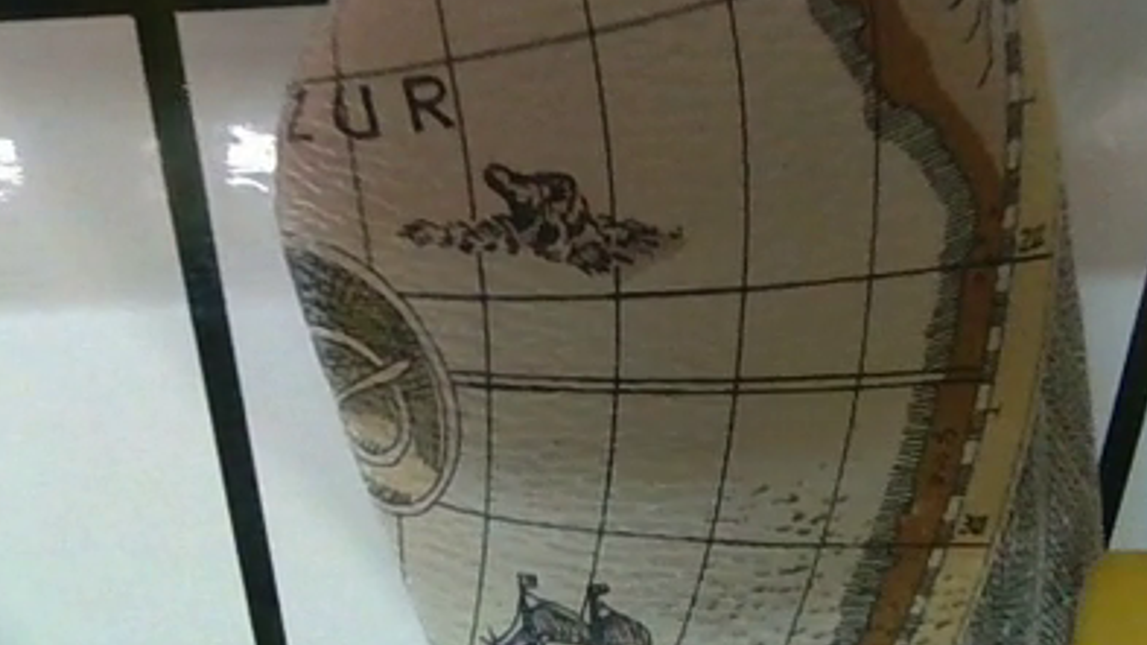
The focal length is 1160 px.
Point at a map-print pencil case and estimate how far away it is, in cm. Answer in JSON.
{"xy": [713, 366], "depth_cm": 8.2}
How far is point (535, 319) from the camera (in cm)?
8.3
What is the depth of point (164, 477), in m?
0.129
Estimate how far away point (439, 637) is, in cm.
9.6
